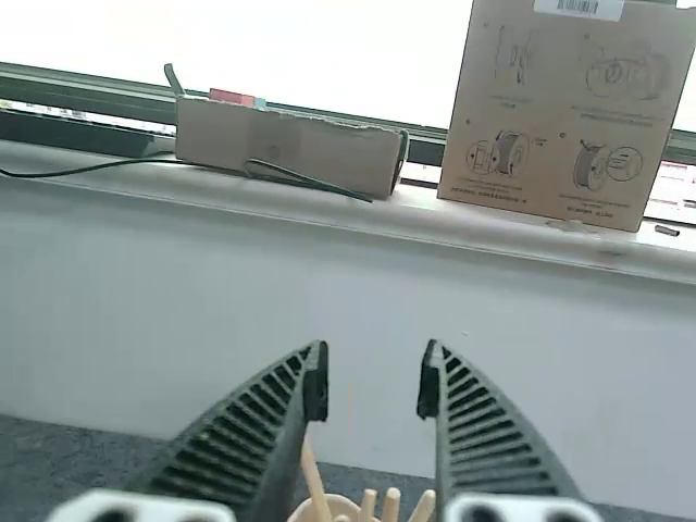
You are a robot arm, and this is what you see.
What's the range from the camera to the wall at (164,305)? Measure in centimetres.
approximately 47 cm

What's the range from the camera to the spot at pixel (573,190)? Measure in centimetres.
approximately 44 cm

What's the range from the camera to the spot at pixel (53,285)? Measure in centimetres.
approximately 46 cm

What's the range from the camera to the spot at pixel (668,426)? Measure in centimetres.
approximately 45 cm

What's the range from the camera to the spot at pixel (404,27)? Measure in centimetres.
approximately 66 cm

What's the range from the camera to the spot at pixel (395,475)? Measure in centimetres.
approximately 49 cm

